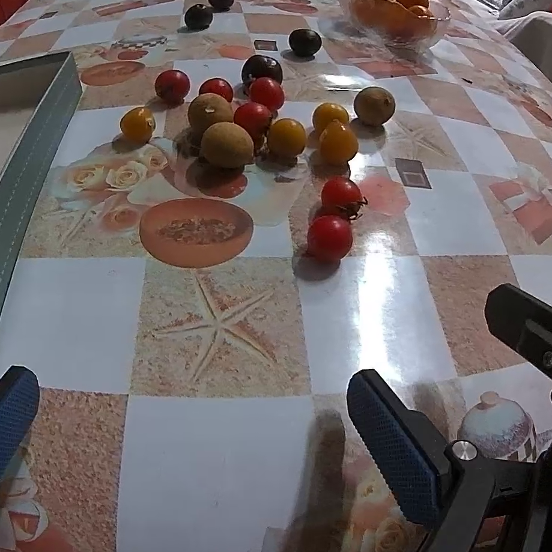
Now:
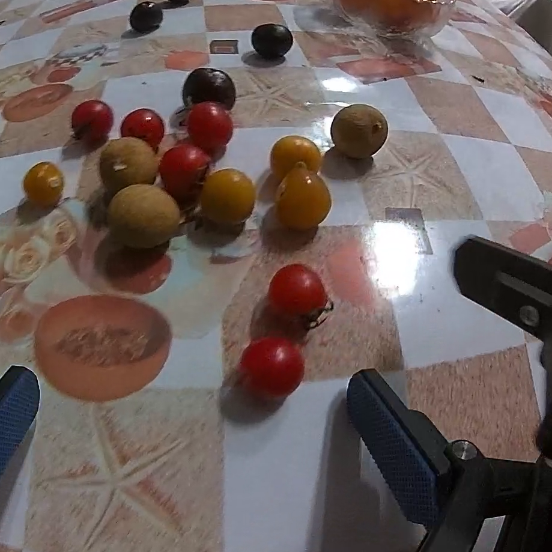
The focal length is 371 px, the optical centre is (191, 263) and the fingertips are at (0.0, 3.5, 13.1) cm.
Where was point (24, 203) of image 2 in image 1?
[118, 139]
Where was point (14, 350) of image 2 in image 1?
[120, 236]
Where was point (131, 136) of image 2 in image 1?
[213, 92]
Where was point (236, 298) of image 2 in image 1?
[296, 203]
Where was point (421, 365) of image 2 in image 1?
[430, 255]
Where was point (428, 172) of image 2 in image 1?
[425, 139]
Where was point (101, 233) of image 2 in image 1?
[189, 160]
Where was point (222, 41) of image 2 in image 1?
[263, 41]
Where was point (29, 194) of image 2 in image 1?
[125, 132]
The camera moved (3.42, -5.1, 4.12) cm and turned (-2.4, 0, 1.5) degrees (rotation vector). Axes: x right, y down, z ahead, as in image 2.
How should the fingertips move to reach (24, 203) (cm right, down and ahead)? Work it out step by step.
Same point in image 1: (118, 139)
Lens distortion: too large to triangulate
Depth ≈ 15.8 cm
Right of the camera ≈ -7.7 cm
Down from the camera ≈ -2.8 cm
Offset = (right, down, depth) − fingertips = (-7.7, -2.8, 15.8) − (0.0, 3.5, 13.1) = (-7.7, -6.3, 2.7) cm
Would closing now pinch that exact spot? no
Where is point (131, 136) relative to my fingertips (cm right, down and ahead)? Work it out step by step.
Same point in image 1: (213, 92)
Lens distortion: significant, but it mostly cancels in the depth
Corrected for the turn = (213, 92) rotated by (2.4, 0, -1.5) degrees = (209, 72)
Parallax in x = 209 − 131 = 78 px
Pixels from centre = 209 − 191 = 18 px
Depth = (focal length × move right − pixels from centre × move ahead) / parallax = (371 × 3.42 − 18 × 4.12) / 78 = (1268.82 − 74.16) / 78 = 1194.66 / 78 = 15.3 cm
Right of the camera ≈ -2.6 cm
Down from the camera ≈ -5.6 cm
Offset = (right, down, depth) − fingertips = (-2.6, -5.6, 15.3) − (0.0, 3.5, 13.1) = (-2.6, -9.1, 2.2) cm
Would closing now pinch that exact spot? no
